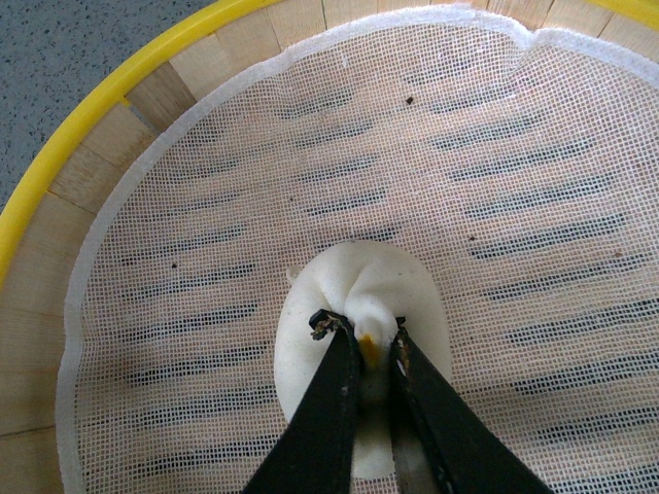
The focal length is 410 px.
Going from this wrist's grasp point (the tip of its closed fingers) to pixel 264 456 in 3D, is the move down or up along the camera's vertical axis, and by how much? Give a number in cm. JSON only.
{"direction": "down", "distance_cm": 3.7}

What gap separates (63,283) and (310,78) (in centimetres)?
10.4

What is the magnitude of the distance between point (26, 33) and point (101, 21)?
4.4 centimetres

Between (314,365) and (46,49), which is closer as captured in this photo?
(314,365)

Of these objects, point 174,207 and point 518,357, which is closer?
point 518,357

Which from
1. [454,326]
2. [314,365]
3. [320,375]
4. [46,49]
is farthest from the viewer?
[46,49]

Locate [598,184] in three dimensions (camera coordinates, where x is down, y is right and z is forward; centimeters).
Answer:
(-2.1, 8.4, 12.6)

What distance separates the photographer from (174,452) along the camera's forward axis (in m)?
0.12

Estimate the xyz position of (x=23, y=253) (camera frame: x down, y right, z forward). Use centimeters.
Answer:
(0.0, -8.3, 11.0)

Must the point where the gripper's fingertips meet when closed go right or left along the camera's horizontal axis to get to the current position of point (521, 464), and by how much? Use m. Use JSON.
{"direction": "right", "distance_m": 0.019}

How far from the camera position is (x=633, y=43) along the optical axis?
11.3cm

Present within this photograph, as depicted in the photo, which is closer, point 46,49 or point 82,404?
point 82,404

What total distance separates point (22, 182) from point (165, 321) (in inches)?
2.20

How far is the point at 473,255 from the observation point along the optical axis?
127mm

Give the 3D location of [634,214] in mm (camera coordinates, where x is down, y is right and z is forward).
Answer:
(-12, 92, 122)

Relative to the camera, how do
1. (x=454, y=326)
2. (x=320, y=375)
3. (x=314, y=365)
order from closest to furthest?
(x=320, y=375) < (x=314, y=365) < (x=454, y=326)

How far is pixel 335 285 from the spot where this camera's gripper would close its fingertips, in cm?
1.5

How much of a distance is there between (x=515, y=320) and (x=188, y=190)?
0.11 m

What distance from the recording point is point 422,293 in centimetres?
10.5

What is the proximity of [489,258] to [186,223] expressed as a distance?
10.0cm

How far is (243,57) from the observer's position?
0.13m

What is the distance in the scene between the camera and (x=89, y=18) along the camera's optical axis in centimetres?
21.4

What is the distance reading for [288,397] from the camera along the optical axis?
0.10m

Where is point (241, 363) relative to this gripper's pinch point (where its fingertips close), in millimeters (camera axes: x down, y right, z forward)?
(13, -36, 25)

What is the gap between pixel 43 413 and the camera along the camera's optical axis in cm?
11.5

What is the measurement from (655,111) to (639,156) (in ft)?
0.04

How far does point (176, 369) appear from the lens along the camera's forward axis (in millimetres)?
129
